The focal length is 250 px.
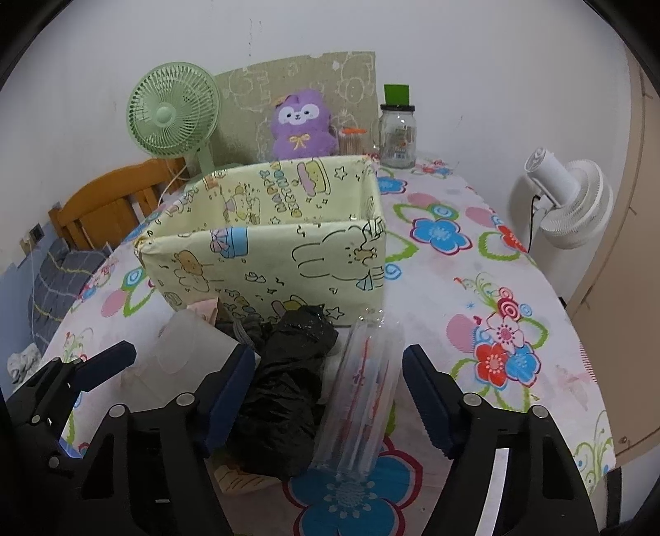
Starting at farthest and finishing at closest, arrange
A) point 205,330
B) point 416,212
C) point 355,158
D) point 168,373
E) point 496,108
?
point 496,108 → point 416,212 → point 355,158 → point 205,330 → point 168,373

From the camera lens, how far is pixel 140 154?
56.6cm

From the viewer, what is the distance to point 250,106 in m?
0.515

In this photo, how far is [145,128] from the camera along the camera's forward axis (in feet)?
1.122

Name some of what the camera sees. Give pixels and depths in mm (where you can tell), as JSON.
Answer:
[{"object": "clear plastic sleeve", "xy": [363, 396]}, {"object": "white fan", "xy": [573, 202]}, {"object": "black crumpled bag", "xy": [285, 392], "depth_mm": 119}, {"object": "pale yellow cartoon-print box", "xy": [272, 264], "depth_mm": 159}]

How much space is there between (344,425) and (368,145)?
0.565 metres

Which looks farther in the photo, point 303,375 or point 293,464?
point 303,375

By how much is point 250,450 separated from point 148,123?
56.2 cm

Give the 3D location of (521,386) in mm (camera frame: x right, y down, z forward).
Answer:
(150, 81, 142)

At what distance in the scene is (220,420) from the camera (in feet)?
0.239

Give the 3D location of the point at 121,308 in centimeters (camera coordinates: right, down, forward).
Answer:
(-27.4, 3.4, 25.3)

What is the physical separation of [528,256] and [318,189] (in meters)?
0.276

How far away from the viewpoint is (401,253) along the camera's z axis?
0.270 meters

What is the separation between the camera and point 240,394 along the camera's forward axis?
0.307 ft

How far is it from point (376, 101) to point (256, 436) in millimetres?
670

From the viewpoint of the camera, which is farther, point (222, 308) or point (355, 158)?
point (355, 158)

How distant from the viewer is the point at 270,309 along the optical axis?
19.3 centimetres

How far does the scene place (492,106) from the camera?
0.448 meters
